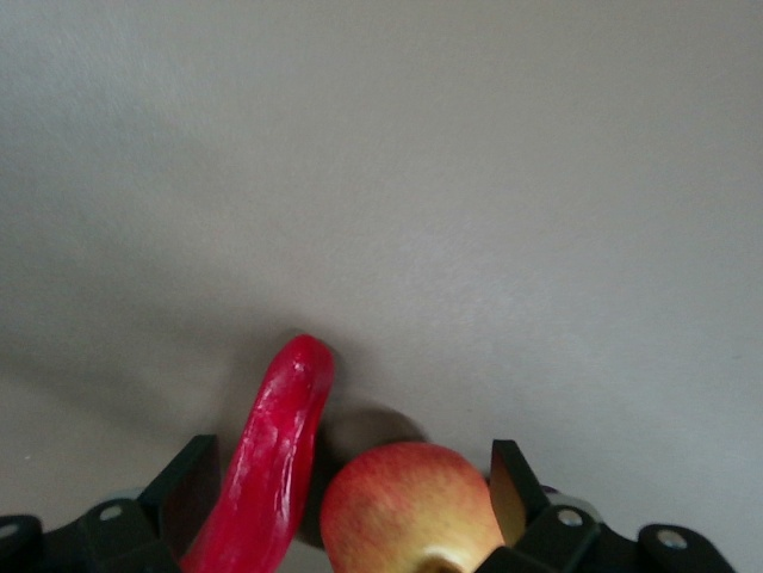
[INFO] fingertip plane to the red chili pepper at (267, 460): 1.3 centimeters.
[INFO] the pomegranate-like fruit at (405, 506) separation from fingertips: 2.6 centimeters.
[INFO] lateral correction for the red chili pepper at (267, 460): Left.
